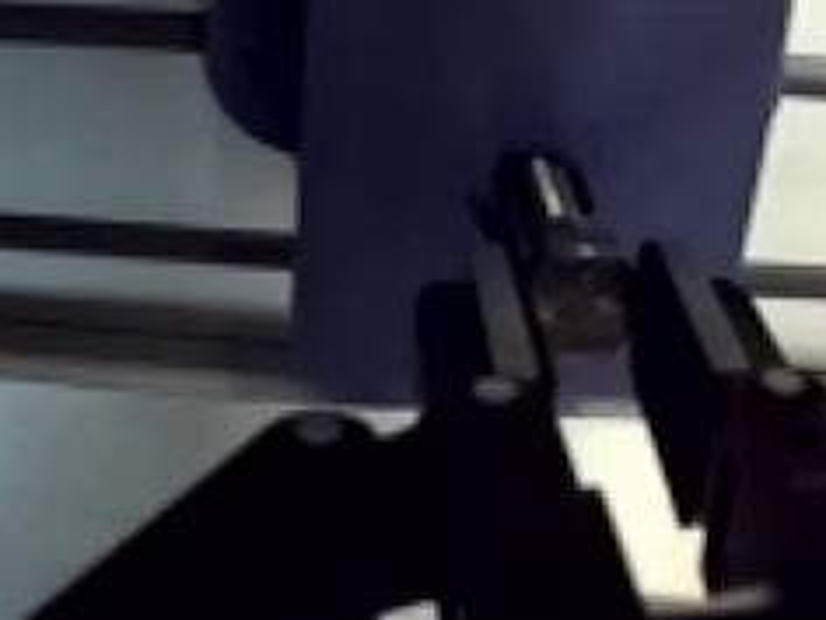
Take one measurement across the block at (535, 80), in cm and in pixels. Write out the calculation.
Actual size ~ 8.2 cm
Opposite edges: (291, 159), (788, 0)
Size in the image = sqrt((788 - 291)**2 + (159 - 0)**2) = 522 px
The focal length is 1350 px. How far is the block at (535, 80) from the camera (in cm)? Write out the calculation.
Distance from the camera = focal length * actual size / size in the image = 1350 * 8.2 / 522 = 21.2 cm
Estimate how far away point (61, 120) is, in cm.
28.6
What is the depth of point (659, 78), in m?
0.206
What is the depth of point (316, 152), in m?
0.211
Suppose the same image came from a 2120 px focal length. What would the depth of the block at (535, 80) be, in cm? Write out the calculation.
Distance from the camera = focal length * actual size / size in the image = 2120 * 8.2 / 522 = 33.3 cm
